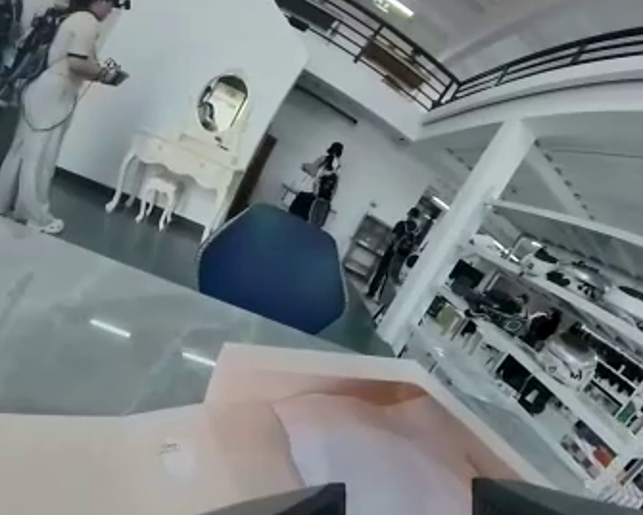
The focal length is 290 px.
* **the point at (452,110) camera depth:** 350.5 cm
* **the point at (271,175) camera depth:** 518.2 cm
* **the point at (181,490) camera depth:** 13.0 cm
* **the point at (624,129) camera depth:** 126.6 cm
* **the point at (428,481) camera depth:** 18.0 cm
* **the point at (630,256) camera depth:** 107.8 cm
